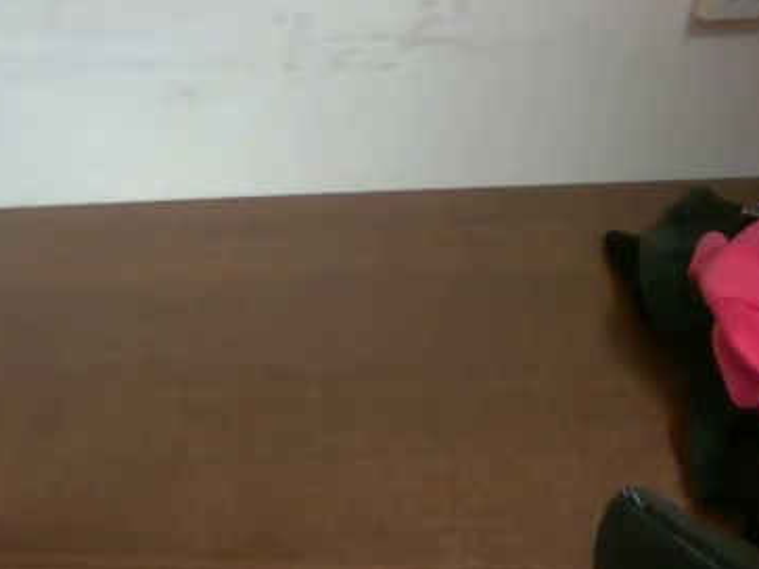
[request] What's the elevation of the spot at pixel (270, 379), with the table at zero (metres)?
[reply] It's 0.000 m up.
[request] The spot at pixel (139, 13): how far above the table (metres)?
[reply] Its height is 0.164 m.
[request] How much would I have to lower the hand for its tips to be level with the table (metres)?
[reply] The tips are 0.171 m up.
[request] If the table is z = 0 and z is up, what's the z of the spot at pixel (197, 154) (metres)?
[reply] It's 0.042 m up.
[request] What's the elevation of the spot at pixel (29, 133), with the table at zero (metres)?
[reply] Its height is 0.069 m.
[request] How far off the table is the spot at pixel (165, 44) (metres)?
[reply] Its height is 0.138 m.
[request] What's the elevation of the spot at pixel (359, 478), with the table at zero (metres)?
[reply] It's 0.000 m up.
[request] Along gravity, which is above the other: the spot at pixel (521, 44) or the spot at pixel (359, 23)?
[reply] The spot at pixel (359, 23) is higher.
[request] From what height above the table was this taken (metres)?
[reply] The camera is at 0.247 m.
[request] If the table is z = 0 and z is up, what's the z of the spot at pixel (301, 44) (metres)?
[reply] It's 0.132 m up.
